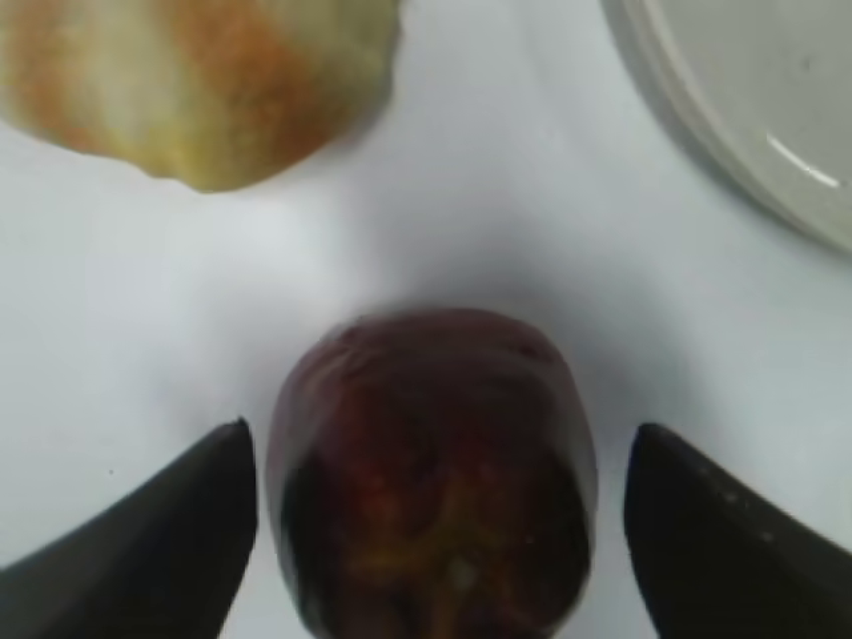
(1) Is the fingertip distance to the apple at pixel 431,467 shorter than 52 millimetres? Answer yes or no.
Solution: Yes.
